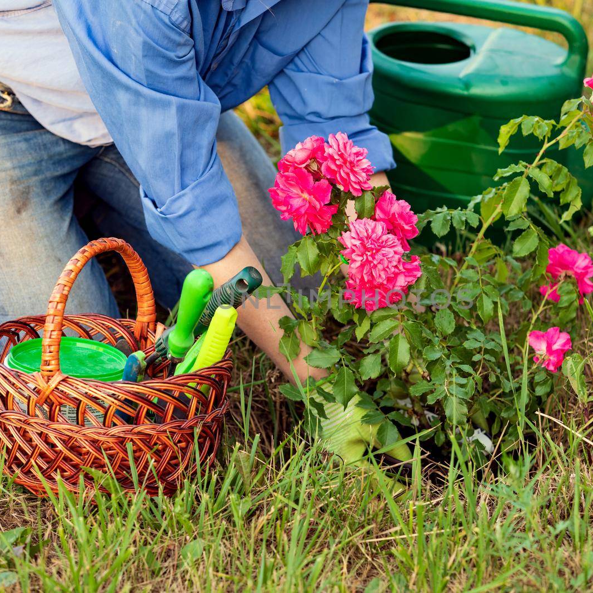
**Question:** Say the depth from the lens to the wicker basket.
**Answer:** approximately 116 cm

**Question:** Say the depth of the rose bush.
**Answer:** approximately 132 cm

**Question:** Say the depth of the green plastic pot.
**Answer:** approximately 126 cm

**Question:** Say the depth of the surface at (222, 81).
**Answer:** approximately 140 cm

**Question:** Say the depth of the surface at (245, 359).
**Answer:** approximately 152 cm

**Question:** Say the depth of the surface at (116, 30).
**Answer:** approximately 119 cm

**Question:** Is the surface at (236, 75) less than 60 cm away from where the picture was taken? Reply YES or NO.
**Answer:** NO

